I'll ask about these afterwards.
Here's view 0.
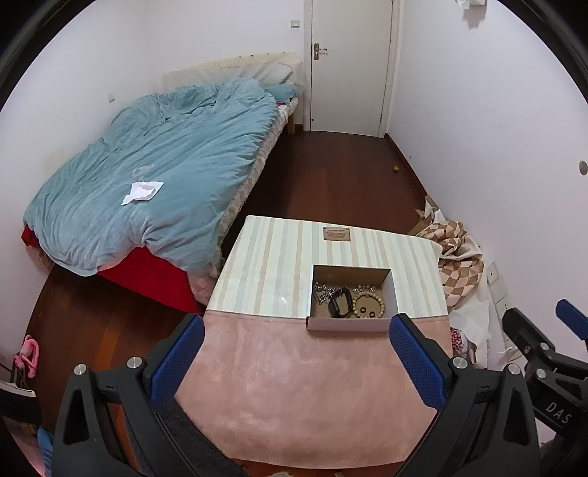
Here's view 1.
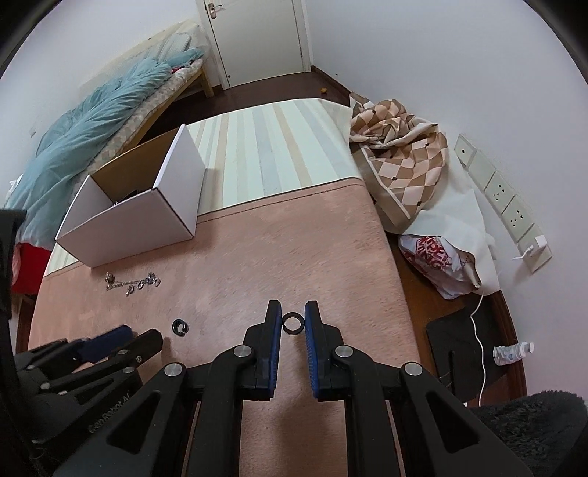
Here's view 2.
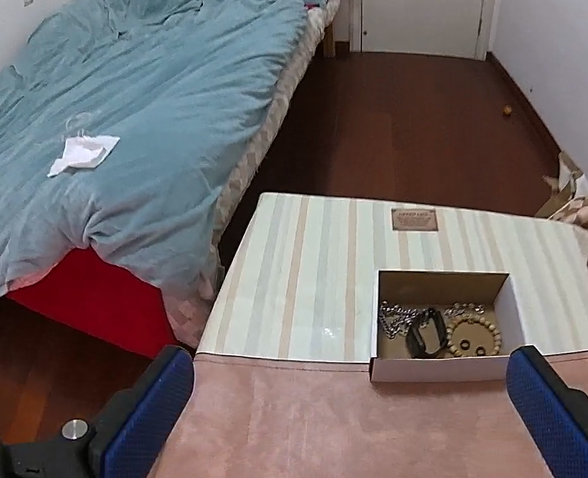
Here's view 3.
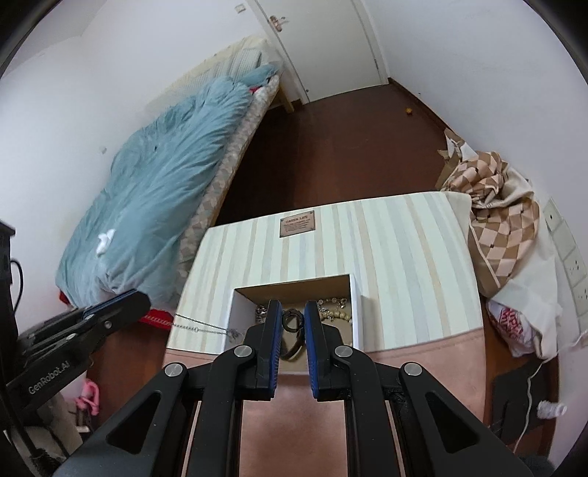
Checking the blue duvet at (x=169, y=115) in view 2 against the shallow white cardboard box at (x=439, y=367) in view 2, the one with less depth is the shallow white cardboard box.
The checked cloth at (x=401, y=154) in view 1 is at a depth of 0.60 metres.
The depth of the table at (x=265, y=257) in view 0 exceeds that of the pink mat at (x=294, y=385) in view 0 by 0.20 metres.
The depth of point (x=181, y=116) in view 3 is 1.44 metres.
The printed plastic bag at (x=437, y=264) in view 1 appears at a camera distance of 0.45 metres.
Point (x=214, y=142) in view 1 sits 0.31 metres from the camera.
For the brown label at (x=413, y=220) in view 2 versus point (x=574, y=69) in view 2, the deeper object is point (x=574, y=69) in view 2.
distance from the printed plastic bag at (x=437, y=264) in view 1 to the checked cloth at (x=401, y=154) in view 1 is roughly 0.36 metres
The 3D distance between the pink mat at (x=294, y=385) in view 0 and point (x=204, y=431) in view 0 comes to 0.20 metres.
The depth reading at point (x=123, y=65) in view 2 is 1.04 metres.
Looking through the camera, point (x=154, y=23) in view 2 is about 1.51 metres away.
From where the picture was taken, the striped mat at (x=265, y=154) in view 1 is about 0.27 metres away.
